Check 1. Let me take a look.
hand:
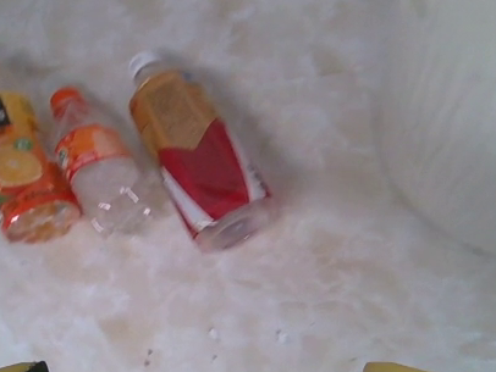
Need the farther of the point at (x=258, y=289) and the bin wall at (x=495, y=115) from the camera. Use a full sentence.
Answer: Of the point at (x=258, y=289) and the bin wall at (x=495, y=115), the more distant from the viewpoint is the point at (x=258, y=289).
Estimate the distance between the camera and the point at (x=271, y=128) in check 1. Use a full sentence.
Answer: The scene depth at the point at (x=271, y=128) in check 1 is 42.5 cm.
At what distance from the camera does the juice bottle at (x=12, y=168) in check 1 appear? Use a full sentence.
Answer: The juice bottle at (x=12, y=168) in check 1 has a depth from the camera of 36.5 cm.
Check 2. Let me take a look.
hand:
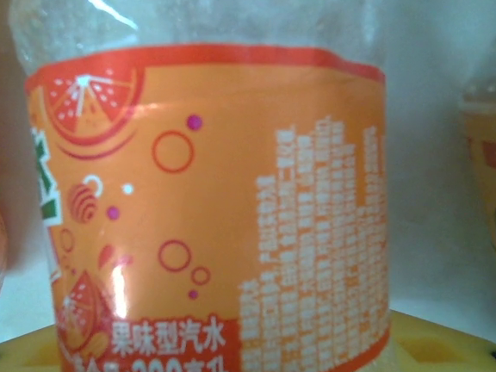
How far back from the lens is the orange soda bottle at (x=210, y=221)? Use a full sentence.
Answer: The estimated depth of the orange soda bottle at (x=210, y=221) from the camera is 4.8 cm.
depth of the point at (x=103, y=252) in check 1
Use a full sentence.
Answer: Measured from the camera, the point at (x=103, y=252) in check 1 is 39.4 cm away.
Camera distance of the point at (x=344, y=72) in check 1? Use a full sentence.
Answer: The distance between the lens and the point at (x=344, y=72) in check 1 is 44.0 cm.
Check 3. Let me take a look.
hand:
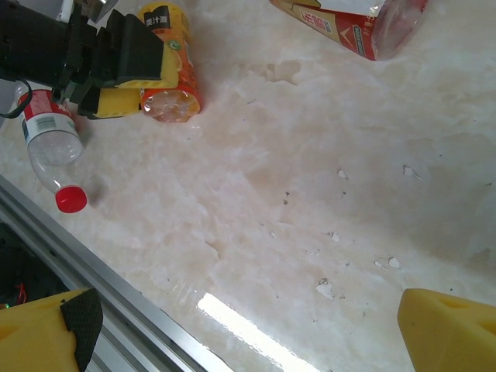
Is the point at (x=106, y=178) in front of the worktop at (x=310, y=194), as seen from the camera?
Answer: No.
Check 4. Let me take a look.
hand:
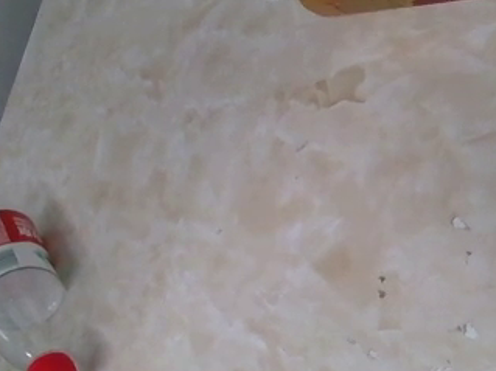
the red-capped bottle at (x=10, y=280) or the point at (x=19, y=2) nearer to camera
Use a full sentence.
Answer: From the camera's viewpoint, the closer of the red-capped bottle at (x=10, y=280) and the point at (x=19, y=2) is the red-capped bottle at (x=10, y=280).
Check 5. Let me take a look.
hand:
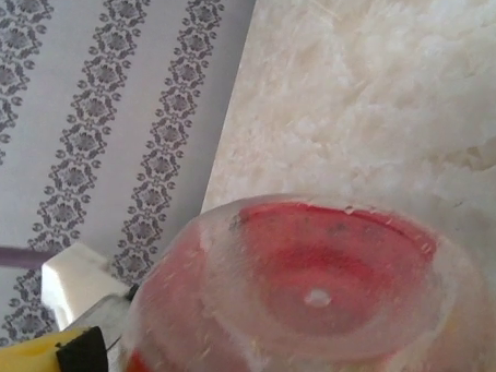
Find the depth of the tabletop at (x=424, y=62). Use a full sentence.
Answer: In this image, the depth of the tabletop at (x=424, y=62) is roughly 39.2 cm.
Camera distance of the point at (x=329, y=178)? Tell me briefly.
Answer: The point at (x=329, y=178) is at a depth of 47.0 cm.
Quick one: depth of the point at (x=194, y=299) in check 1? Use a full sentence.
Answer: The point at (x=194, y=299) in check 1 sits 37.2 cm from the camera.
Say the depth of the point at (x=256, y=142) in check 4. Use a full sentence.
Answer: The distance between the camera and the point at (x=256, y=142) in check 4 comes out to 42.6 cm.
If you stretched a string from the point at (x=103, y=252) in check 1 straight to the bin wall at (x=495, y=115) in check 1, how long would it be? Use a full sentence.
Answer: The Euclidean distance from the point at (x=103, y=252) in check 1 to the bin wall at (x=495, y=115) in check 1 measures 29.9 cm.
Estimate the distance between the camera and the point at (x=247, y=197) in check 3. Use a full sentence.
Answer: Relative to the camera, the point at (x=247, y=197) in check 3 sits at a depth of 29.8 cm.
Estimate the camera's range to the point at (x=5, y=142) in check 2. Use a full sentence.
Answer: The picture puts the point at (x=5, y=142) in check 2 at a depth of 9.9 cm.
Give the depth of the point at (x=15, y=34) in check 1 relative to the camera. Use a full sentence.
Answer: In camera coordinates, the point at (x=15, y=34) in check 1 has a depth of 50.1 cm.
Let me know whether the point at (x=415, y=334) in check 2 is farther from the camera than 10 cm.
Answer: No.
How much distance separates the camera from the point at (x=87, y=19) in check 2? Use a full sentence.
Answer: The point at (x=87, y=19) in check 2 has a depth from the camera of 5.3 cm.
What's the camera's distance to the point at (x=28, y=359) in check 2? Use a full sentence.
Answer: The point at (x=28, y=359) in check 2 sits 6.1 cm from the camera.
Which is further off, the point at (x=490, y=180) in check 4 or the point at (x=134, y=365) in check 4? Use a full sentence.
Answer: Of the point at (x=490, y=180) in check 4 and the point at (x=134, y=365) in check 4, the one sitting further away is the point at (x=134, y=365) in check 4.
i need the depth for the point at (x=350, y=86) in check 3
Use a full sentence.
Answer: The picture puts the point at (x=350, y=86) in check 3 at a depth of 27.8 cm.
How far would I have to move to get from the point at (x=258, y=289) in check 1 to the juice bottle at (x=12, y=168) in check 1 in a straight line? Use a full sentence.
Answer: From the point at (x=258, y=289) in check 1 to the juice bottle at (x=12, y=168) in check 1 it is 21.6 cm.
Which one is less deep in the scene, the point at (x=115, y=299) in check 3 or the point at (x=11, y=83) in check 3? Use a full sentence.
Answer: Comparing the point at (x=115, y=299) in check 3 with the point at (x=11, y=83) in check 3, the nearer to the camera is the point at (x=115, y=299) in check 3.
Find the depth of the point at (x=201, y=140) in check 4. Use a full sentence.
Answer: The camera is separated from the point at (x=201, y=140) in check 4 by 47.0 cm.
